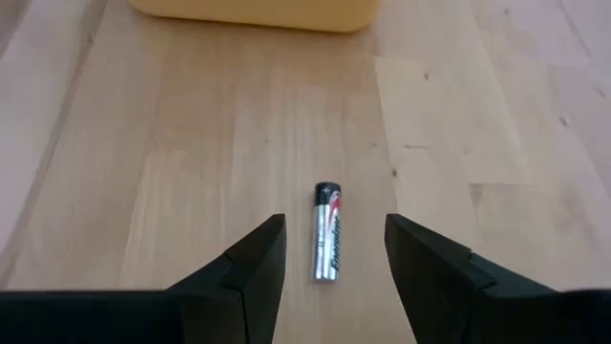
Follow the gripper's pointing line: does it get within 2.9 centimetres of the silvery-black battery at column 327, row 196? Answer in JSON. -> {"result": true}
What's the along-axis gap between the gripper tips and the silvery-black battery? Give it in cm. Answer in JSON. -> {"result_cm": 5.4}
